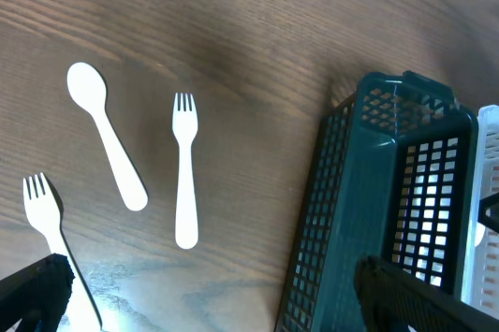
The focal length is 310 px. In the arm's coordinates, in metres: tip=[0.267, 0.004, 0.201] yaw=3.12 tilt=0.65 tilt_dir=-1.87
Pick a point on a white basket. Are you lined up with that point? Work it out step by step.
White basket: pixel (485, 281)
Spot straight below the gripper: (164, 233)
Gap right in the picture: about 0.365 m
Gap up in the picture: about -0.053 m
Picture right, in the arm's axes = (cos(yaw), sin(yaw)) = (cos(3.12), sin(3.12)) = (-1.000, 0.022)
Picture up, in the arm's axes = (-sin(yaw), cos(yaw)) = (-0.022, -1.000)
Move = gap right * picture right + gap up * picture up = 0.365 * (-1.000, 0.022) + (-0.053) * (-0.022, -1.000) = (-0.364, 0.061) m
Target = tip + move = (0.267, 0.004) + (-0.364, 0.061) = (-0.097, 0.065) m
Length of the move = sqrt((-0.364)^2 + 0.061^2) = 0.369 m
Lined up (within 0.02 m)? 0.369 >= 0.02, so no
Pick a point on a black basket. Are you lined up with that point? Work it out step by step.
Black basket: pixel (386, 209)
Spot straight below the gripper: (164, 233)
Gap right in the picture: about 0.249 m
Gap up in the picture: about 0.027 m
Picture right, in the arm's axes = (cos(yaw), sin(yaw)) = (cos(3.12), sin(3.12)) = (-1.000, 0.022)
Picture up, in the arm's axes = (-sin(yaw), cos(yaw)) = (-0.022, -1.000)
Move = gap right * picture right + gap up * picture up = 0.249 * (-1.000, 0.022) + 0.027 * (-0.022, -1.000) = (-0.250, -0.022) m
Target = tip + move = (0.267, 0.004) + (-0.250, -0.022) = (0.017, -0.018) m
Length of the move = sqrt((-0.250)^2 + (-0.022)^2) = 0.251 m
Lined up (within 0.02 m)? 0.251 >= 0.02, so no
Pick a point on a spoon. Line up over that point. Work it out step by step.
Spoon: pixel (86, 83)
Spot straight below the gripper: (164, 233)
Gap right in the picture: about -0.084 m
Gap up in the picture: about 0.147 m
Picture right, in the arm's axes = (cos(yaw), sin(yaw)) = (cos(3.12), sin(3.12)) = (-1.000, 0.022)
Picture up, in the arm's axes = (-sin(yaw), cos(yaw)) = (-0.022, -1.000)
Move = gap right * picture right + gap up * picture up = -0.084 * (-1.000, 0.022) + 0.147 * (-0.022, -1.000) = (0.081, -0.149) m
Target = tip + move = (0.267, 0.004) + (0.081, -0.149) = (0.348, -0.145) m
Length of the move = sqrt(0.081^2 + (-0.149)^2) = 0.170 m
Lined up before moving (within 0.02 m)? 0.170 >= 0.02, so no
